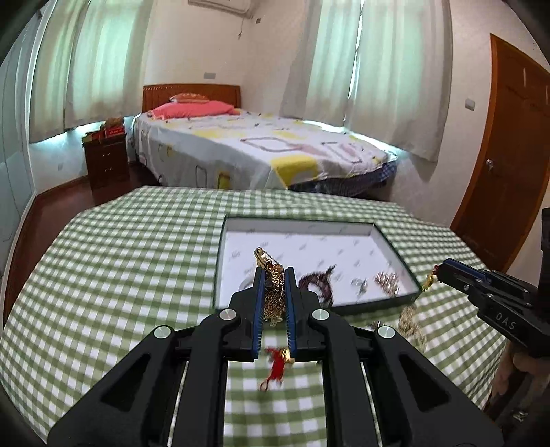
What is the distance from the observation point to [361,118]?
1597 millimetres

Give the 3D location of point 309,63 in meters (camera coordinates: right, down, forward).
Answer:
(0.344, -1.591, 1.665)

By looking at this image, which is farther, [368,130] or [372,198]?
[372,198]

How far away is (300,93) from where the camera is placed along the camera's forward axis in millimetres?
1885

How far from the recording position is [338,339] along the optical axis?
0.196 ft

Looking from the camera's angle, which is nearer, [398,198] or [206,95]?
[398,198]

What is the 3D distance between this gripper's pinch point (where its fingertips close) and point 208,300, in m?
0.187

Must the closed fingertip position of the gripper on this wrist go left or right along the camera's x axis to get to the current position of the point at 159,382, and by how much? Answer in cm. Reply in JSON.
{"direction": "left", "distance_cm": 3.3}

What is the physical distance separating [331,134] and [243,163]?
43.79 inches

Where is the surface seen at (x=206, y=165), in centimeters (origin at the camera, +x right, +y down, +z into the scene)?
(-28.9, -23.6, 83.4)

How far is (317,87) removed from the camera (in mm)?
1725

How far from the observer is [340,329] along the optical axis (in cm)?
6.5

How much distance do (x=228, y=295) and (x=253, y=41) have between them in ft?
10.325

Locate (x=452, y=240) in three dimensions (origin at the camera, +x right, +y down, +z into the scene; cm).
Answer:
(57.7, 5.9, 51.2)

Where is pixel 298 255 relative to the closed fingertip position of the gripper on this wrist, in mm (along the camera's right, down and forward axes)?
(42, 25, 249)

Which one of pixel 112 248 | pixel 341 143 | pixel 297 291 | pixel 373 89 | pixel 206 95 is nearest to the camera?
pixel 297 291

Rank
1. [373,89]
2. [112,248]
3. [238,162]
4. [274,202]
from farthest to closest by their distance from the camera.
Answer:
[373,89] > [238,162] > [274,202] > [112,248]

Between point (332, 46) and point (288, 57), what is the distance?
0.629 metres

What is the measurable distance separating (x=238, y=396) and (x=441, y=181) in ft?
6.253

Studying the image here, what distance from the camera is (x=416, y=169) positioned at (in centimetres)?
146.4

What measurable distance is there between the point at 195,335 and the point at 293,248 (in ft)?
1.118

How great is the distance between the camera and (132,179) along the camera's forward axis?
173.2 cm

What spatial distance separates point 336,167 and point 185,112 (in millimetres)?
1633

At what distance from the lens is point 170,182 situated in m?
1.169

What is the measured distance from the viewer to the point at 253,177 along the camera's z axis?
0.668 m

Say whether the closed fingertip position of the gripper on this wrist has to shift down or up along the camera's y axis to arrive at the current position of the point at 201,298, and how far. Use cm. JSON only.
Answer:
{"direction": "down", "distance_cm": 7.3}

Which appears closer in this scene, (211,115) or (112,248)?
(112,248)
